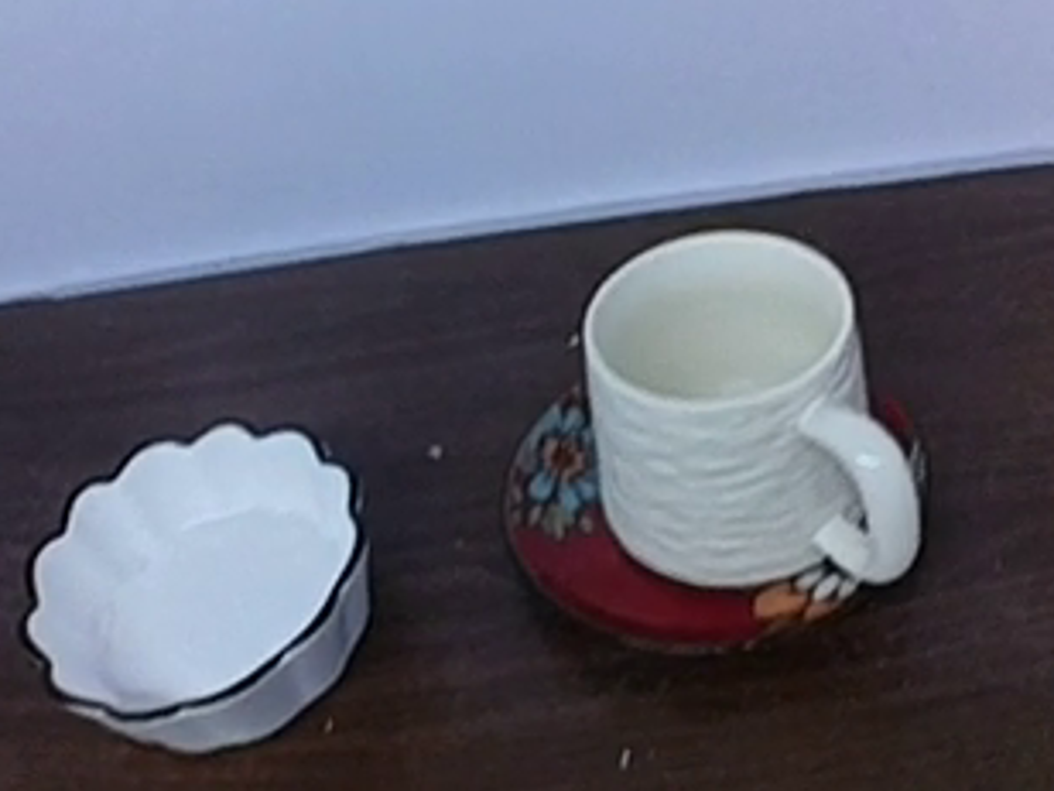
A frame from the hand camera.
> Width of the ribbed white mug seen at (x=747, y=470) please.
It's about 9.0 cm across.
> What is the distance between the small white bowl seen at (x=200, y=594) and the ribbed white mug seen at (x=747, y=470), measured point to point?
My estimate is 22.4 cm.
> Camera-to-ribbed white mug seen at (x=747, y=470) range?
The camera is 36.5 cm from the ribbed white mug seen at (x=747, y=470).
